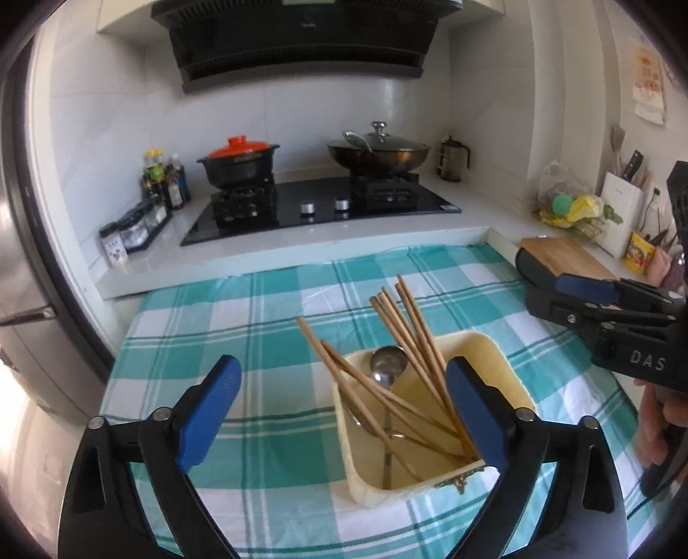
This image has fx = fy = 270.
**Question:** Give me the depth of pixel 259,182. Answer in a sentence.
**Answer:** The depth is 0.709 metres.

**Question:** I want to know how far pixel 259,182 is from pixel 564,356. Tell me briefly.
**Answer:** Approximately 0.850 metres.

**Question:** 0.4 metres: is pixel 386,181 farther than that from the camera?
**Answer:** Yes.

